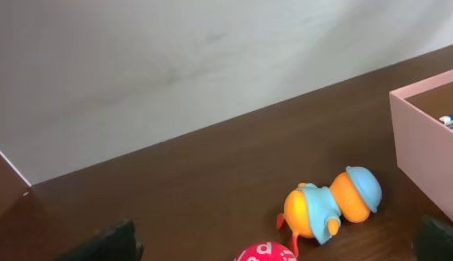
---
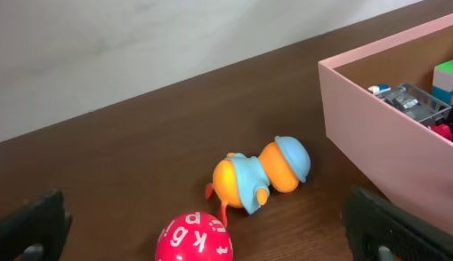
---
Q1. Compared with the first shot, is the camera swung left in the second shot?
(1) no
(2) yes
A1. 1

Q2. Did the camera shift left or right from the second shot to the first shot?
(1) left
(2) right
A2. 1

